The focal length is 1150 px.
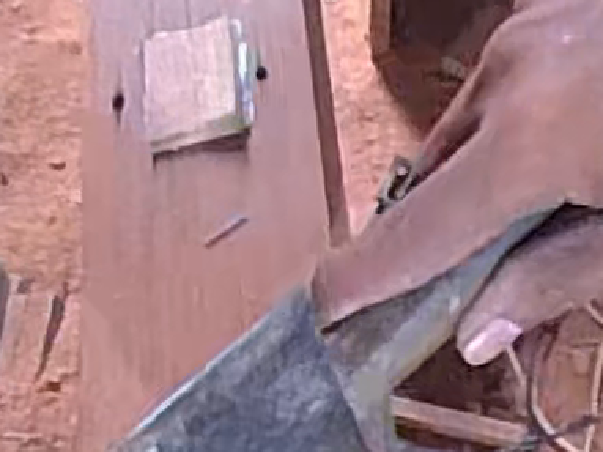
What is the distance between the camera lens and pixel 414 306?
12.40 inches

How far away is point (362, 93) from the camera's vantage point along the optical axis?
1.595 m

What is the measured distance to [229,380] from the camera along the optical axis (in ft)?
0.870

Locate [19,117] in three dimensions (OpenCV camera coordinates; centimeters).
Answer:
(-39.7, -15.3, 167.6)

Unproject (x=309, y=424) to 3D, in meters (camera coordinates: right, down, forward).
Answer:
(0.002, 0.051, 0.297)

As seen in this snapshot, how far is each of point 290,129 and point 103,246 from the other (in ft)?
0.285

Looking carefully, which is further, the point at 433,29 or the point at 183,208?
the point at 433,29

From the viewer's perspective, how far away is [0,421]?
1339mm

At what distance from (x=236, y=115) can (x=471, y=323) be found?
186 mm

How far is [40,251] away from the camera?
4.989 feet

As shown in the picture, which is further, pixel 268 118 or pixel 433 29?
pixel 433 29

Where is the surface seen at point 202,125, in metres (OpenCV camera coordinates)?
(-0.040, -0.041, 0.475)

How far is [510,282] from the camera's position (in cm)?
31.5

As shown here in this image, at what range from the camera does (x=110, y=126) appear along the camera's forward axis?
0.491 metres

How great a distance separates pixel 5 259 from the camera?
1486 mm

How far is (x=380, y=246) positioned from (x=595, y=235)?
0.191ft

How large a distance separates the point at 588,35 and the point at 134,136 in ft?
0.793

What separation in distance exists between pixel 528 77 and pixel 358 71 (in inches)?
52.87

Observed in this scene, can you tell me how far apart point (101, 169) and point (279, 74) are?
82mm

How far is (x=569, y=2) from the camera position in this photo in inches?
11.85
